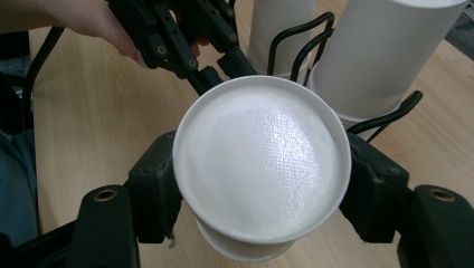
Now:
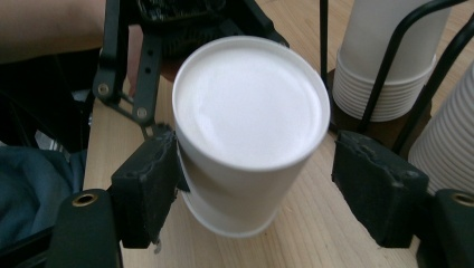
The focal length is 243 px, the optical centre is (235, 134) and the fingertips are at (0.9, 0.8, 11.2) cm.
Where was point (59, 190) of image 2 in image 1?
[14, 169]
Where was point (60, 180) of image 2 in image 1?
[11, 160]
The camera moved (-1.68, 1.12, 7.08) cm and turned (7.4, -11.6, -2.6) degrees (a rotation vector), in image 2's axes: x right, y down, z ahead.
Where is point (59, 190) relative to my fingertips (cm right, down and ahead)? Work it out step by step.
In image 1: (14, 169)
Lens distortion: small
Without the rotation = (14, 169) rotated by (-7.4, 11.6, 2.6) degrees = (85, 187)
Parallax in x = 85 - 59 = 26 px
Pixels from centre = 85 - 235 = -150 px
Depth = (focal length * move right - pixels from centre * move ahead) / parallax = (243 * (-1.68) - (-150) * 7.08) / 26 = (-408.24 - (-1062)) / 26 = 653.76 / 26 = 25.1 cm
Right of the camera: about -18.4 cm
Down from the camera: about 5.8 cm
From the fingertips = (right, down, depth) - fingertips = (-18.4, 5.8, 25.1) - (0.9, 0.8, 11.2) = (-19.3, 5.0, 13.9) cm
Between the fingers? no
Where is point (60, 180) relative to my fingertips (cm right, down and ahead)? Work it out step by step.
In image 1: (11, 160)
Lens distortion: small
Without the rotation = (11, 160) rotated by (-7.4, 11.6, 2.6) degrees = (84, 178)
Parallax in x = 84 - 60 = 24 px
Pixels from centre = 84 - 235 = -151 px
Depth = (focal length * move right - pixels from centre * move ahead) / parallax = (243 * (-1.68) - (-151) * 7.08) / 24 = (-408.24 - (-1069.08)) / 24 = 660.84 / 24 = 27.5 cm
Right of the camera: about -20.0 cm
Down from the camera: about 5.2 cm
From the fingertips = (right, down, depth) - fingertips = (-20.0, 5.2, 27.5) - (0.9, 0.8, 11.2) = (-20.9, 4.4, 16.3) cm
Between the fingers? no
